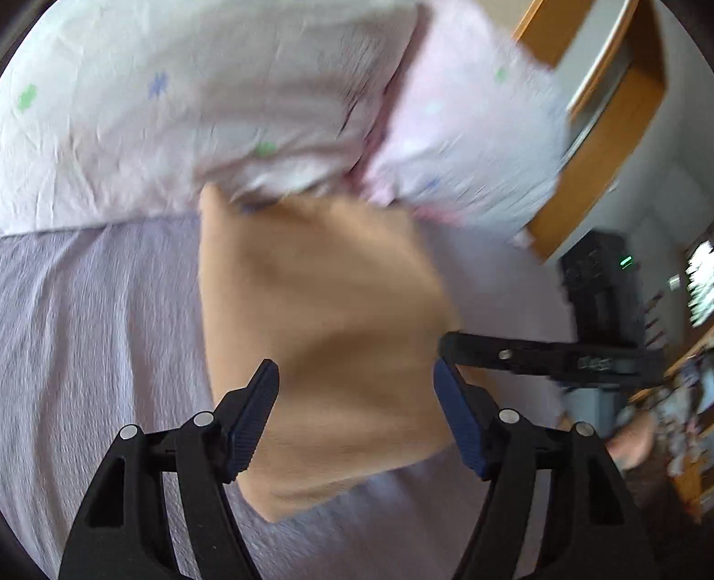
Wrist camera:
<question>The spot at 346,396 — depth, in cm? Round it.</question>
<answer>Approximately 15 cm</answer>
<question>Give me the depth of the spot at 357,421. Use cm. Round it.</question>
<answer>Approximately 14 cm</answer>
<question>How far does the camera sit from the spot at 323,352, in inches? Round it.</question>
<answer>Approximately 6 in</answer>
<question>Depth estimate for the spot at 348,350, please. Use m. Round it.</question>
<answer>Approximately 0.17 m</answer>
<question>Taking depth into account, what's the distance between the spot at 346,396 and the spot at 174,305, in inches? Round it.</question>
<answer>Approximately 5 in</answer>
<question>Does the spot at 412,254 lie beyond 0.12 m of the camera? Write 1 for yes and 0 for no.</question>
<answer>1</answer>
